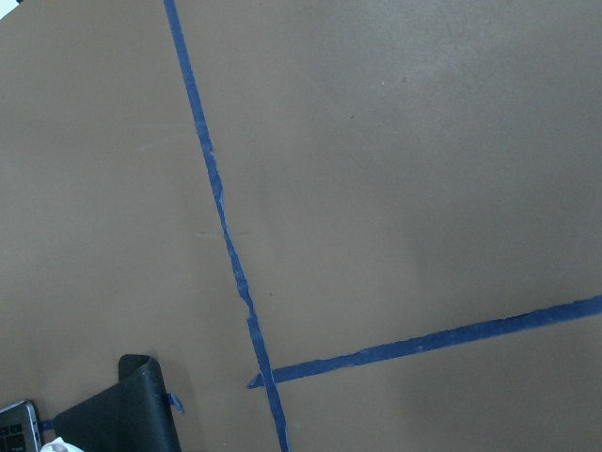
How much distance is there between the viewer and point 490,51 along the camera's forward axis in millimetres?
268

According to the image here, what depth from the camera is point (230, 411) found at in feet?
1.091

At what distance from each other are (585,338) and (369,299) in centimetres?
12.6

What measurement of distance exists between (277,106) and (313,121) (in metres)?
0.032

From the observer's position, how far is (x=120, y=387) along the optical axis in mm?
363

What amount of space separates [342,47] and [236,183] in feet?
0.409

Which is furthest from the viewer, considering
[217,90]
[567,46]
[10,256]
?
[10,256]

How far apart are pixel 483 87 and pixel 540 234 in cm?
9.6

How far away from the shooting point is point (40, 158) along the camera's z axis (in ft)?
1.370

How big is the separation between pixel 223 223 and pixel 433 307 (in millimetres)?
166

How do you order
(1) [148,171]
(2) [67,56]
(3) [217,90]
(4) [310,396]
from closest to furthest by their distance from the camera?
1. (4) [310,396]
2. (3) [217,90]
3. (1) [148,171]
4. (2) [67,56]

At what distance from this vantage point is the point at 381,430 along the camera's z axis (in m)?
0.289

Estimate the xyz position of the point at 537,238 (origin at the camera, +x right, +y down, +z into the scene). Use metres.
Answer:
(0.139, 0.008, 0.256)

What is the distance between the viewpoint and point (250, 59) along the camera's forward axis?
33.1 cm

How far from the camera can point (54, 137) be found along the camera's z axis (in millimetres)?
411

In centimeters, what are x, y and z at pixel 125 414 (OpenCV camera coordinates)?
(-14.6, 15.7, 35.8)

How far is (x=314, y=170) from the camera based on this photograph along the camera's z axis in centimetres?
31.0

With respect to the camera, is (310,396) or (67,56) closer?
(310,396)

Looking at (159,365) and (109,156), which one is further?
(109,156)

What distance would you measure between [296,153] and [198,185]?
0.289 ft

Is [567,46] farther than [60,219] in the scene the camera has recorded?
No

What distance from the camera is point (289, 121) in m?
0.318

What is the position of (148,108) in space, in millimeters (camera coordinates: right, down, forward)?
(-130, -98, 368)
